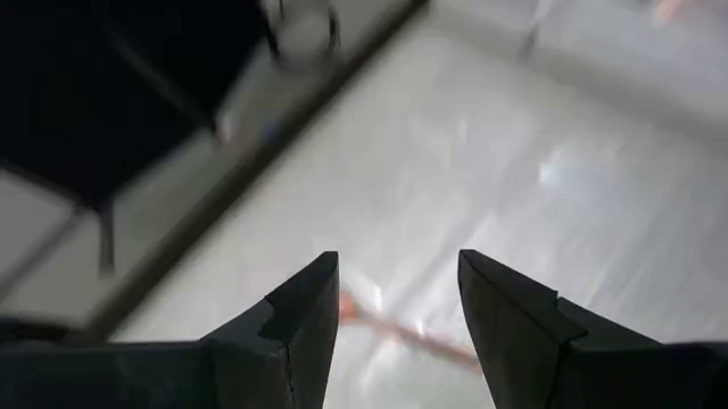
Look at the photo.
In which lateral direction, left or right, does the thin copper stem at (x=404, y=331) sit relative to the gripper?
My answer: right.
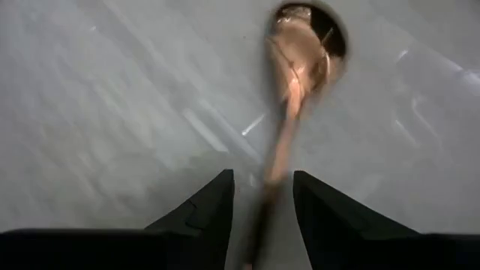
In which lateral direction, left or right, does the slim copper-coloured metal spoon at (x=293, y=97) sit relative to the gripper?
My answer: right.
